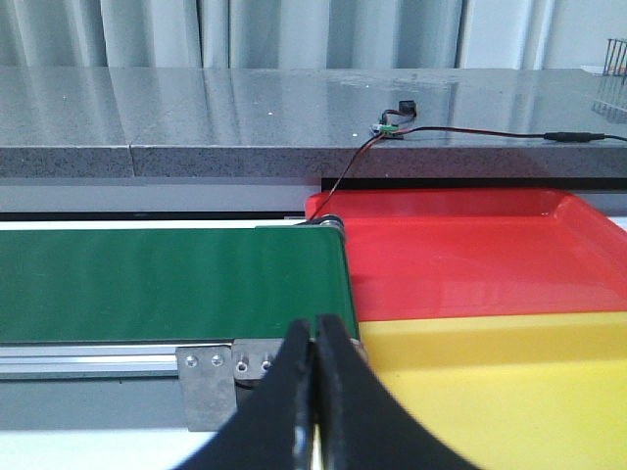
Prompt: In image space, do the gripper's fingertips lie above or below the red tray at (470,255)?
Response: Below

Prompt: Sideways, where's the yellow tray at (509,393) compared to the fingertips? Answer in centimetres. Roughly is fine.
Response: 14 cm right

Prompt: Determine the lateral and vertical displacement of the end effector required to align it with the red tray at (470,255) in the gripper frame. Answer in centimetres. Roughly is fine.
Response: 17 cm right, 14 cm down

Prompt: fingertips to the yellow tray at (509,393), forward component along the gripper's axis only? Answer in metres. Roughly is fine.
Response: About 0.18 m

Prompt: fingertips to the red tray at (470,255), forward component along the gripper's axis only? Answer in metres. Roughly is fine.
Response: About 0.38 m

